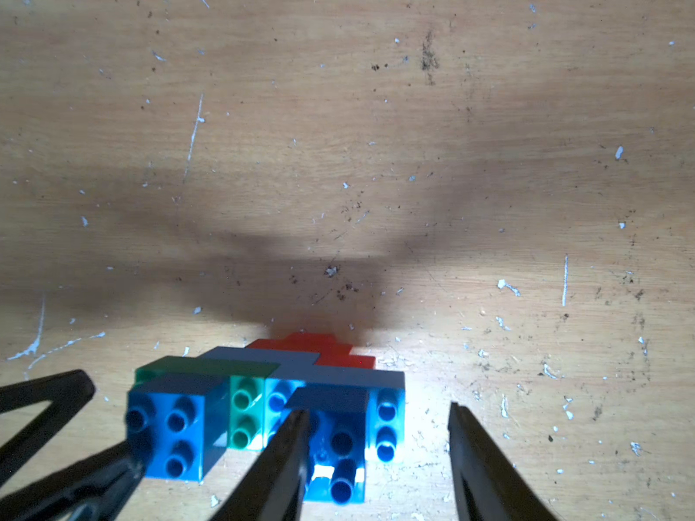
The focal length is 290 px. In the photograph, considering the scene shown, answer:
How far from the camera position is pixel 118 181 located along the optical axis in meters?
0.23

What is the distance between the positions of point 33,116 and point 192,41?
5.23 inches

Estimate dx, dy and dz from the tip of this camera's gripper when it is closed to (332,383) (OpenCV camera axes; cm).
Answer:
(-1.4, -0.3, 2.5)

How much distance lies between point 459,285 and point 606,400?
4.64 inches

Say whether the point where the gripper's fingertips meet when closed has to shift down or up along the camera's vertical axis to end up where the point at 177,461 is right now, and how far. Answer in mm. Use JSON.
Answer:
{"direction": "down", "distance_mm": 19}

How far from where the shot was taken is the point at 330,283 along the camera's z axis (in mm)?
205

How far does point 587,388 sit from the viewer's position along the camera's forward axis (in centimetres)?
18.1

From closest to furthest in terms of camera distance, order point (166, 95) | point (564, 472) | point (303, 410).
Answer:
point (303, 410) → point (564, 472) → point (166, 95)

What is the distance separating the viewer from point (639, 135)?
0.17 metres

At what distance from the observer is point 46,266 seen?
0.775ft

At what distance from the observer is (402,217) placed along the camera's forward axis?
197 mm

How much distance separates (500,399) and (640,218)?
0.472 feet

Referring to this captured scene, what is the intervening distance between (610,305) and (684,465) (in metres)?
0.11

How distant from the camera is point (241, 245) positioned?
0.21 meters

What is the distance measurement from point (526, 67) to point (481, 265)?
4.99 inches

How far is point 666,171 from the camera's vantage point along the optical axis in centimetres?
17.3

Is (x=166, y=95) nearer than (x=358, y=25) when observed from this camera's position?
No

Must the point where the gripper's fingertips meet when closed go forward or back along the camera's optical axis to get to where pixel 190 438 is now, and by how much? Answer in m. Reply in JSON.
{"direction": "forward", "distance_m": 0.018}

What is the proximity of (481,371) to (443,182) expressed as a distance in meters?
0.12

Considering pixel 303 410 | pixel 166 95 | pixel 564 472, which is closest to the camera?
pixel 303 410

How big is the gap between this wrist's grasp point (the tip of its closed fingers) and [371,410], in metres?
0.02

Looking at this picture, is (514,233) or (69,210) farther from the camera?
(69,210)

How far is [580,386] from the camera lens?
0.18 meters

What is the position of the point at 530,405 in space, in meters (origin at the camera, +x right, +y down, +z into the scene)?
(0.122, 0.090, 0.186)

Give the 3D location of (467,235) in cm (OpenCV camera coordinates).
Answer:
(8.2, -1.6, 19.1)

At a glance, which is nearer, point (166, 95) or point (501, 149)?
point (501, 149)

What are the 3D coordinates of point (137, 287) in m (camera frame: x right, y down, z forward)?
(-0.152, 0.018, 0.226)
